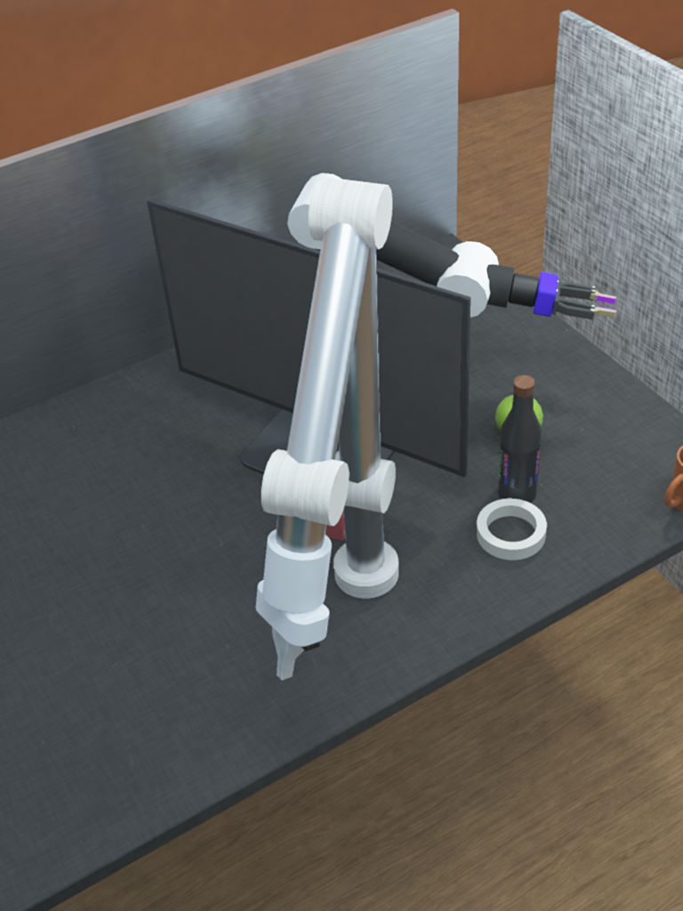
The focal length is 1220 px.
What's the camera depth reading for the monitor at (263, 327)? No need to be exact.
=> 6 feet.
how about the bottle at (520, 445), is it farther than 10 feet from the camera
=> Nope.
How far is the mug at (677, 485) from me, looking through this camera? No need to be exact.
=> 6 feet.
What's the camera depth reading for pixel (136, 415)? No need to be exact.
=> 7 feet.
Give the depth of pixel (336, 438) relative to the camera. No need to be exact.
=> 5 feet.
Depth reading at pixel (449, 267)? No need to be exact.
=> 6 feet.
What's the z-distance of pixel (115, 135) from the camera? No need to be exact.
=> 6 feet.
Which is nearer to us in this shot, pixel (382, 252) or pixel (161, 721)?
=> Pixel (161, 721).
